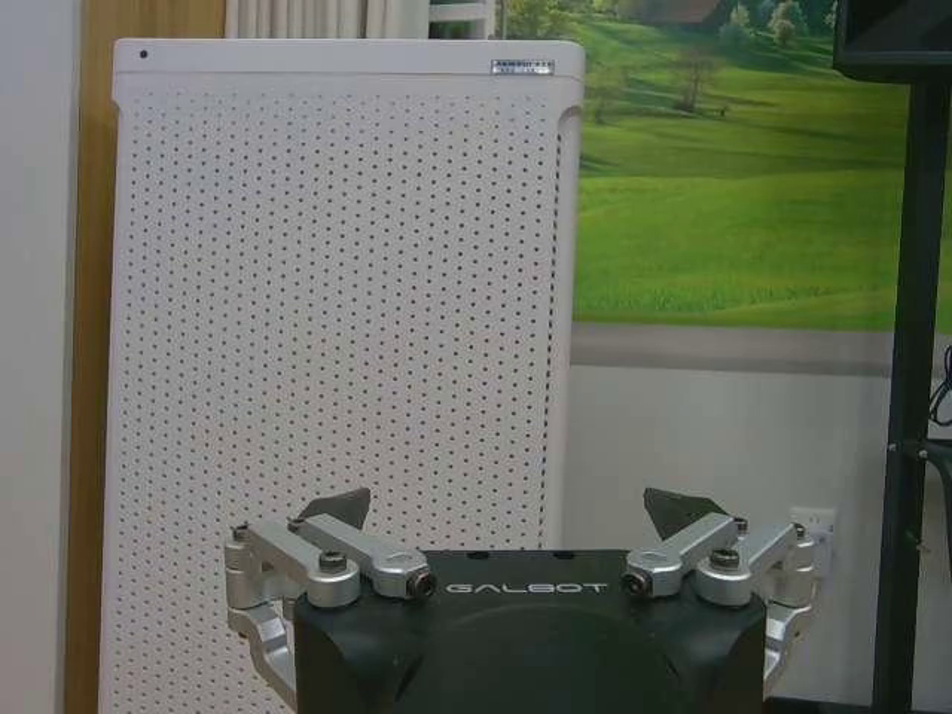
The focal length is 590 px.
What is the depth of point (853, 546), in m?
1.10
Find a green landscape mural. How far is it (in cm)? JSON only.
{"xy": [741, 167], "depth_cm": 110.3}
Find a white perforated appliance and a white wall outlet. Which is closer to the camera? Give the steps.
White perforated appliance: pixel (345, 214), depth ≈ 65.9 cm
White wall outlet: pixel (818, 521), depth ≈ 109.5 cm
Compare the depths: 65.9 < 109.5
Closer: white perforated appliance
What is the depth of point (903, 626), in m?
0.96
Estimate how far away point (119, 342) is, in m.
0.68
